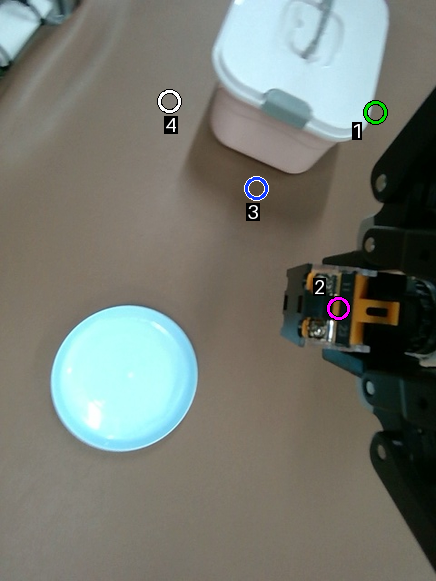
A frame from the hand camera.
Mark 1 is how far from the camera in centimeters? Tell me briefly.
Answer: 72.4 centimeters.
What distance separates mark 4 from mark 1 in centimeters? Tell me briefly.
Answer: Approximately 42.9 centimeters.
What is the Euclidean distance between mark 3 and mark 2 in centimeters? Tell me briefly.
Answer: About 52.0 centimeters.
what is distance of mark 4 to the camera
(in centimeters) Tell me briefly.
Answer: Roughly 60.5 centimeters.
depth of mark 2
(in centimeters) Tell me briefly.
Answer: Looks like 11.6 centimeters.
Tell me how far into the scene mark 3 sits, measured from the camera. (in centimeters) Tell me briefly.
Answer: Around 60.4 centimeters.
